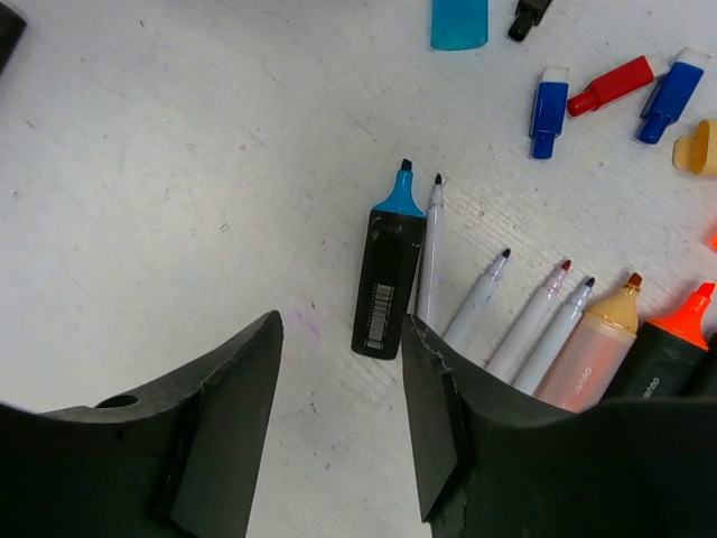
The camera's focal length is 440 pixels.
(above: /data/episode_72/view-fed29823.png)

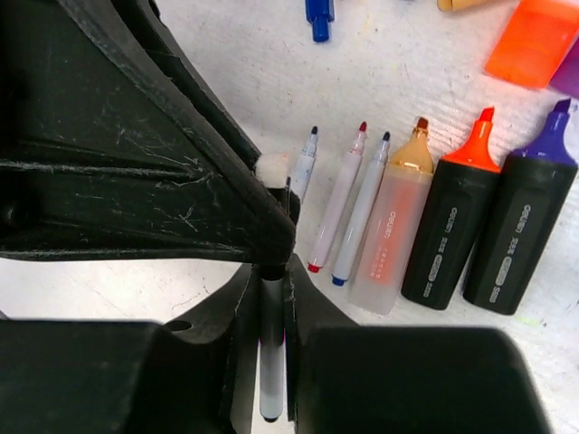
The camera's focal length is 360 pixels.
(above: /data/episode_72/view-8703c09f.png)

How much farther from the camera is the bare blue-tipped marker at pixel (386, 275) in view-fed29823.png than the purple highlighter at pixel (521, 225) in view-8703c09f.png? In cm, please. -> 5.9
